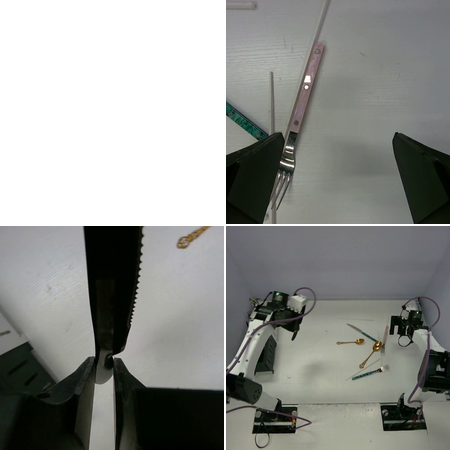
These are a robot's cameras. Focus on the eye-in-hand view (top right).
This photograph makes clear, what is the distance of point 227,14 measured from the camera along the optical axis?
0.767 feet

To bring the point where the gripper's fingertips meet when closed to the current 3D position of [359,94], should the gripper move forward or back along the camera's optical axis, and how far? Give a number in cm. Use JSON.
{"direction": "forward", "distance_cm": 8.4}

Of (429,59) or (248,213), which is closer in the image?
(248,213)

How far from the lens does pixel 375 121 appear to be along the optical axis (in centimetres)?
23.5

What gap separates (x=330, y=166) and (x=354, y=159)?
0.107 ft

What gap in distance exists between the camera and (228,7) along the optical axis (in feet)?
0.765

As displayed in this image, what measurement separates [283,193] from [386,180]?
5.45 inches

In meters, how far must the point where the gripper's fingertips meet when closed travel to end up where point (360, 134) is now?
0.093

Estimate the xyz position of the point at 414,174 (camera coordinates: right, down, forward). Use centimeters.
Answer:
(4.4, 3.6, 10.6)

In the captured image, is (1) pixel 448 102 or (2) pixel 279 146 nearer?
(2) pixel 279 146

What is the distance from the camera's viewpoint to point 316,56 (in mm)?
230

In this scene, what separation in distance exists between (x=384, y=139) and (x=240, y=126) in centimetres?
19.2

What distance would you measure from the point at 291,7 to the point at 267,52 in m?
0.065

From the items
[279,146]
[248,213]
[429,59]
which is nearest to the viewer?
[248,213]

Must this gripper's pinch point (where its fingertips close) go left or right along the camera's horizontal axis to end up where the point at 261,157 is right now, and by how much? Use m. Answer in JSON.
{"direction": "left", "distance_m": 0.044}

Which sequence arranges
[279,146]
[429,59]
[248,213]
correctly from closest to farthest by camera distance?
[248,213] < [279,146] < [429,59]

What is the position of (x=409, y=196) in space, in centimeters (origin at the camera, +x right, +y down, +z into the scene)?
(4.5, 5.3, 11.6)

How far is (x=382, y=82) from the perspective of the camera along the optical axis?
0.231 m

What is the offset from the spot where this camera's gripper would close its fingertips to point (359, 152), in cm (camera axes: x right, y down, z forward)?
(2.8, 3.3, 9.0)

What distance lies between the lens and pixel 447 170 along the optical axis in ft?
0.244

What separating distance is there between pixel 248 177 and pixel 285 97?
15.5cm

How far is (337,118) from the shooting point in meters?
0.237

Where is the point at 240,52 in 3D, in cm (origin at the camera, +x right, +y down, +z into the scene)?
(-12.7, -7.8, 23.7)

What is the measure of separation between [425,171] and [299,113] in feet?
0.564

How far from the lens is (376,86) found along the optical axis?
231 millimetres

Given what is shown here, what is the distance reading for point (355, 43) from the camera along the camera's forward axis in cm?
22.9

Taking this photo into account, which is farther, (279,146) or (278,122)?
(278,122)
